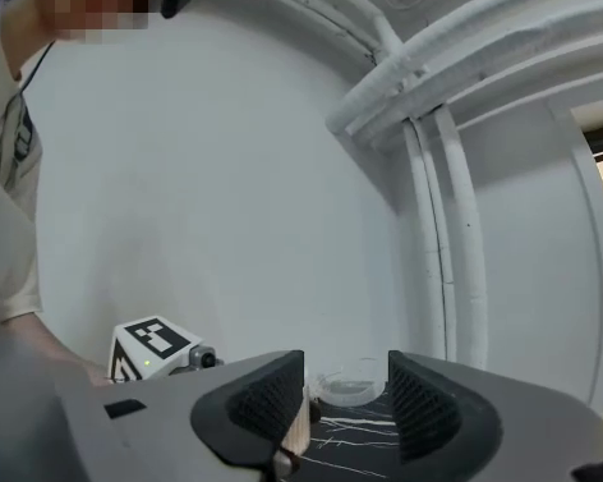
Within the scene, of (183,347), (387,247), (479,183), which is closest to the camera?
(183,347)

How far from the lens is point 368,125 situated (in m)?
1.05

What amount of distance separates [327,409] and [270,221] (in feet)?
2.39

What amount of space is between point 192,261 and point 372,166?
116.8 cm

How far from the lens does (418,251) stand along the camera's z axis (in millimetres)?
1075

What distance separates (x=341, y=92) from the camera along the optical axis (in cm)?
124.7

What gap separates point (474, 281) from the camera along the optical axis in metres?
0.58

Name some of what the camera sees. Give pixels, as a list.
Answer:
- lid (351,384)

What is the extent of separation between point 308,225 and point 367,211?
0.42 meters

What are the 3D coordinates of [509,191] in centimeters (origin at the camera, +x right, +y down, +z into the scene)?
(99.5, -27.6, 60.9)

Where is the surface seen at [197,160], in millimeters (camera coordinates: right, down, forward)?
(-409, -309, 715)

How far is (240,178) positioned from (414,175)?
2.791 ft

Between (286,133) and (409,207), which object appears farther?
(409,207)

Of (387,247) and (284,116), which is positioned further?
(387,247)

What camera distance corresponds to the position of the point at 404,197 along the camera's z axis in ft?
3.93

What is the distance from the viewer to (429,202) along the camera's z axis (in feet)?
2.65

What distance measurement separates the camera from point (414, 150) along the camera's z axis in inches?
35.42

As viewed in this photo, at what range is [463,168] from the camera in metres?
0.67
